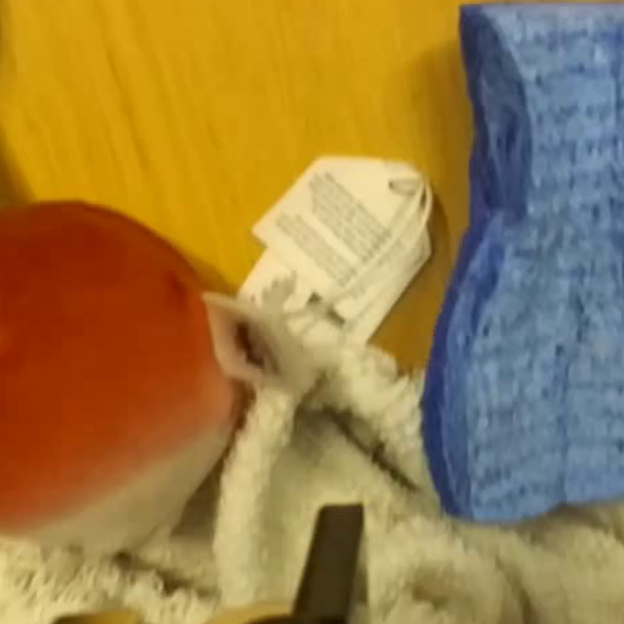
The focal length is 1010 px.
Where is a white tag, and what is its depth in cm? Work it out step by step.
Position in the image: (343, 231)
Edges: (287, 317), (400, 162)
Apparent size = sqrt((400 - 287)^2 + (317 - 162)^2) = 192 px
Physical size: about 4.6 cm
Depth = focal length * physical size / apparent size = 1010 * 4.6 / 192 = 24.2 cm
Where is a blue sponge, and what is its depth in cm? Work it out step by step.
Position in the image: (605, 80)
Edges: (557, 505), (606, 2)
Apparent size = sqrt((606 - 557)^2 + (505 - 2)^2) = 505 px
Physical size: about 10.5 cm
Depth = focal length * physical size / apparent size = 1010 * 10.5 / 505 = 21.0 cm
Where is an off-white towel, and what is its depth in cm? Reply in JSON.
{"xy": [527, 610], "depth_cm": 25.9}
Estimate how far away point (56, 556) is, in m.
0.26
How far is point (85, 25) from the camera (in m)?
0.22
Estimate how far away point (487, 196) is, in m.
0.21
